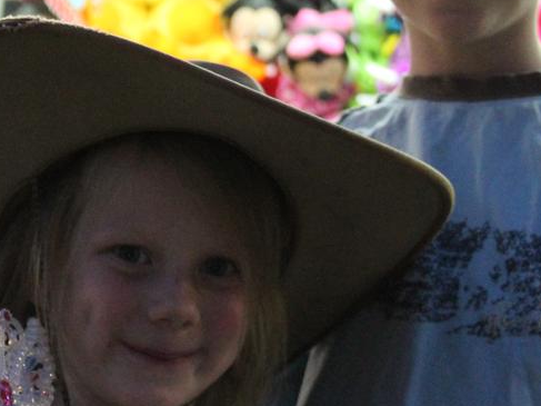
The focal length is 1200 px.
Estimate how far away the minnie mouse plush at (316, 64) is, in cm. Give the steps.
Endpoints: (316, 9), (316, 116)
Actual size ≈ 36.3 cm
Apparent size = 116 - 9 = 107 px
Depth = focal length × actual size / apparent size = 1200 × 36.3 / 107 = 407.1 cm
